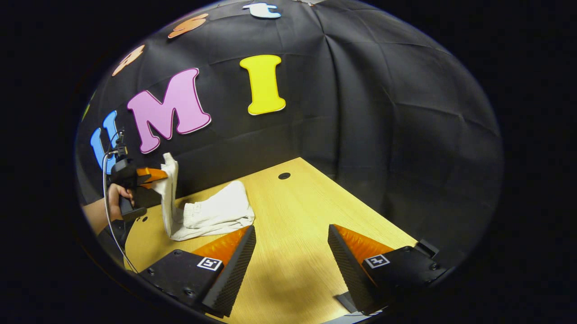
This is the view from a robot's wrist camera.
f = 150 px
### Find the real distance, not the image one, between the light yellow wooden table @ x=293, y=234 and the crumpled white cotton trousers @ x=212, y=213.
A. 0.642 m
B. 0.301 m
B.

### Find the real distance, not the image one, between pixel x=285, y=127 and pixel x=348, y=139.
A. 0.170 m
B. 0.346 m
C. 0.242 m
B.

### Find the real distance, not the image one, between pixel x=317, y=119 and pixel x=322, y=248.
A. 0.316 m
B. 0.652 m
B.

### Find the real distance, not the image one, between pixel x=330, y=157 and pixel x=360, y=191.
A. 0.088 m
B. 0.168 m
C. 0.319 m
C.

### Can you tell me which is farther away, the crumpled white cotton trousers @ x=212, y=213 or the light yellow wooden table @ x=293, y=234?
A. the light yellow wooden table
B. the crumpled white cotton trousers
B.

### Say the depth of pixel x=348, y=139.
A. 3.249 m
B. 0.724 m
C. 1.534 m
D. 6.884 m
B.

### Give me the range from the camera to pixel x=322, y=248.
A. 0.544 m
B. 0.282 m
B.

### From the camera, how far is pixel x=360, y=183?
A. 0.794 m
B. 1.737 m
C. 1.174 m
A.

